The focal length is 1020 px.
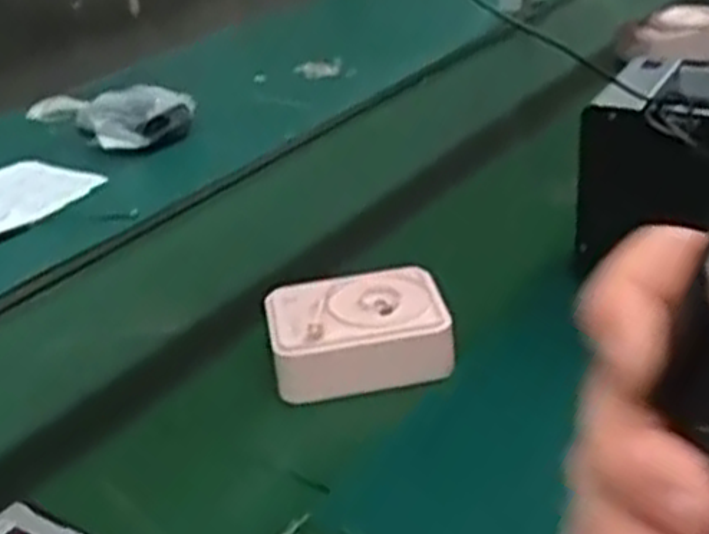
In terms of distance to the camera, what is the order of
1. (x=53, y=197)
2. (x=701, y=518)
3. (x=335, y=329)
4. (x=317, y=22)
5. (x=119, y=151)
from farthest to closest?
(x=317, y=22)
(x=119, y=151)
(x=53, y=197)
(x=335, y=329)
(x=701, y=518)

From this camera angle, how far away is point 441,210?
1155 mm

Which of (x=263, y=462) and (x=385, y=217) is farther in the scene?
(x=385, y=217)

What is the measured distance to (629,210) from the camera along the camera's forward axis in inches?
29.70

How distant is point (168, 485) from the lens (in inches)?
25.29

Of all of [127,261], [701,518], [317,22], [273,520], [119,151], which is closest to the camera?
[701,518]

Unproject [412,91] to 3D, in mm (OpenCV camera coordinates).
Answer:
(76, -230, 1338)

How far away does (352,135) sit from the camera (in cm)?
130.5

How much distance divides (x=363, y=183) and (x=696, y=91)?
1.962 ft

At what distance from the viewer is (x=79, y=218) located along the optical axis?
3.286ft

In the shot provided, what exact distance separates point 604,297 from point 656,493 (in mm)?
43

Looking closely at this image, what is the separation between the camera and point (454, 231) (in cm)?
113.6

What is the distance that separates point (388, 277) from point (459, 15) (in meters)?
0.883

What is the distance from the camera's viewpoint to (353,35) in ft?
5.914

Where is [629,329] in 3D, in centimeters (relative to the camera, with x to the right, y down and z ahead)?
(6.0, 1.4, 21.9)

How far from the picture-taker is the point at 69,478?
2.088 ft

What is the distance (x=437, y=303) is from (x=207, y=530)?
22.9cm

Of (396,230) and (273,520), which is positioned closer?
(273,520)

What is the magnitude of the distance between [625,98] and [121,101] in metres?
0.659

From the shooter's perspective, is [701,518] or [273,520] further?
[273,520]

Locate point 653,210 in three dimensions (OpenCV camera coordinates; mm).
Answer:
(221, -42, 746)

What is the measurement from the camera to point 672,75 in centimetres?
80.2

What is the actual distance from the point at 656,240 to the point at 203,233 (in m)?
0.761
